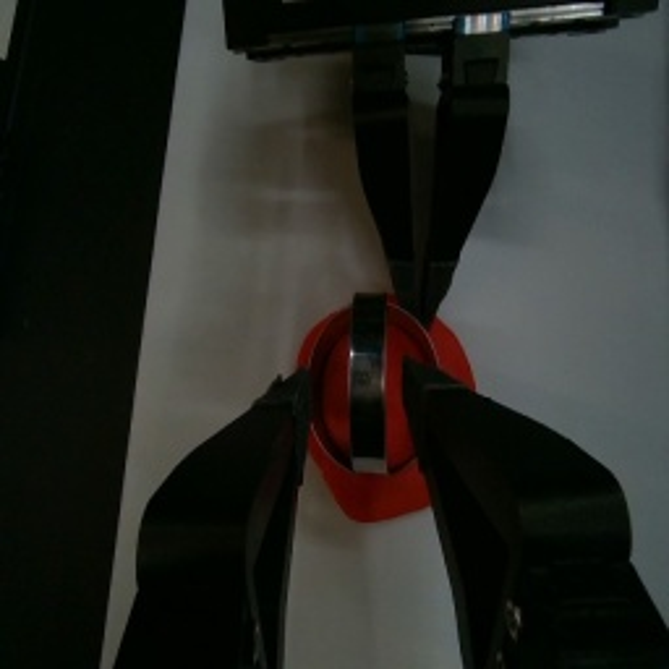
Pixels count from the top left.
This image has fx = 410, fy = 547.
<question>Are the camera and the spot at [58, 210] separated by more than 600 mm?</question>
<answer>Nope.</answer>
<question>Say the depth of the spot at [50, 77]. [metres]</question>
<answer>0.25 m.</answer>
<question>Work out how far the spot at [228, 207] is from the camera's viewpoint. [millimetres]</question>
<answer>230 mm.</answer>
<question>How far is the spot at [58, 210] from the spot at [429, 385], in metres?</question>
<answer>0.23 m.</answer>
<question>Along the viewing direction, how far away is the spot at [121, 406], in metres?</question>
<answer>0.22 m.</answer>
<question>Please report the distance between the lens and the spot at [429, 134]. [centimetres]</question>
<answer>23 cm.</answer>
